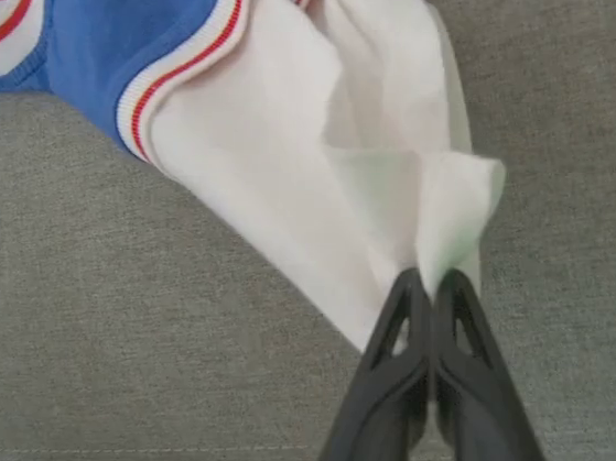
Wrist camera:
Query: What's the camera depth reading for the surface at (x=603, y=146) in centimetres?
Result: 14.1cm
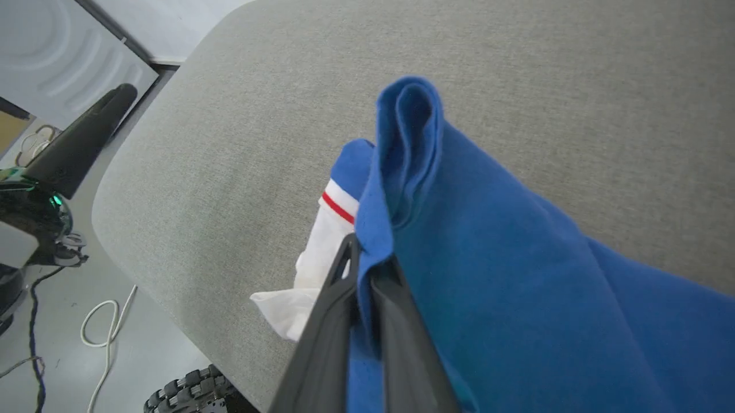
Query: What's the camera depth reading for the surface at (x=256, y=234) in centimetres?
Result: 24.9cm
